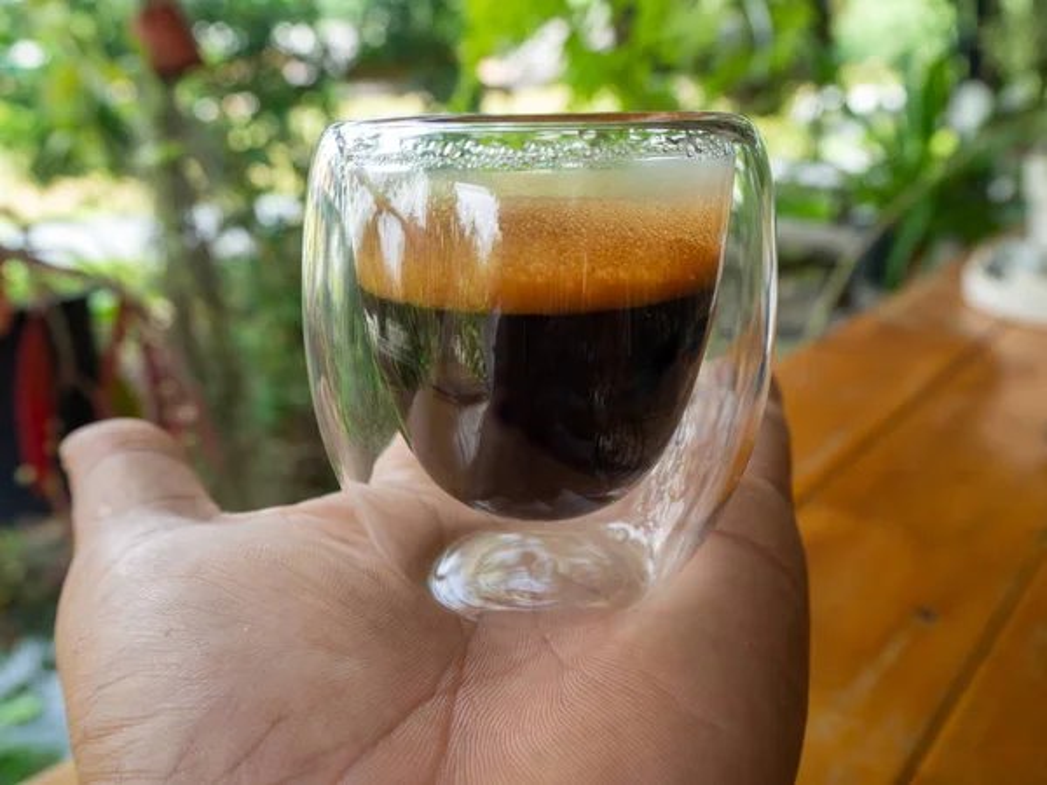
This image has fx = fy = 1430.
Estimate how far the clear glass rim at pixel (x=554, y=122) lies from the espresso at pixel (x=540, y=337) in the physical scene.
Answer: 3cm
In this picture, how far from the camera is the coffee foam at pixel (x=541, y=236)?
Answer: 19cm
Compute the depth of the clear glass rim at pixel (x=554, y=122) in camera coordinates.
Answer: 19cm
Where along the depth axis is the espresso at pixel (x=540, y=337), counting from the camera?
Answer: 20cm
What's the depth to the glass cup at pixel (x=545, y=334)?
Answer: 20cm
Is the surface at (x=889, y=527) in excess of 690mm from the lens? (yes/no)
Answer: No
